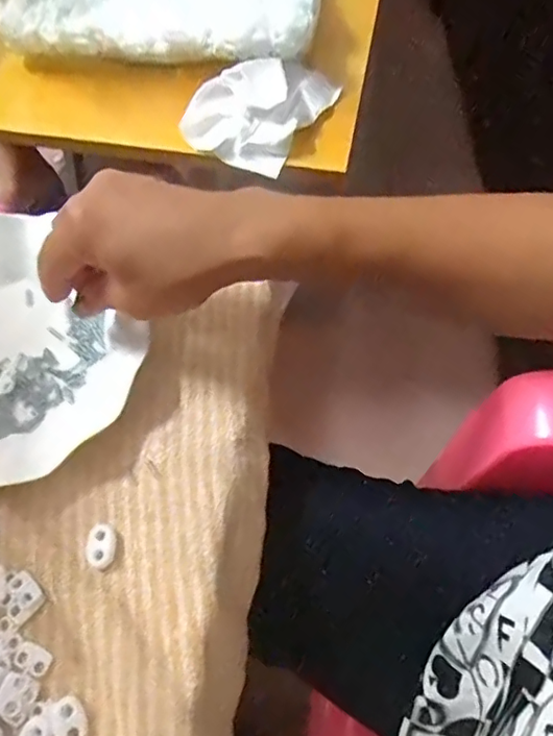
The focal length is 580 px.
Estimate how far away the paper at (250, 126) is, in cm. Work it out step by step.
Opposite edges: (300, 63), (222, 162)
Actual size: about 9.6 cm
Apparent size = sqrt((300 - 222)^2 + (162 - 63)^2) = 126 px
Distance = focal length * actual size / apparent size = 580 * 9.6 / 126 = 44.2 cm
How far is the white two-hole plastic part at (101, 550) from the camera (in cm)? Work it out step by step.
Opposite edges: (107, 524), (95, 569)
Actual size: about 2.5 cm
Apparent size = sqrt((107 - 95)^2 + (569 - 524)^2) = 47 px
Distance = focal length * actual size / apparent size = 580 * 2.5 / 47 = 30.9 cm
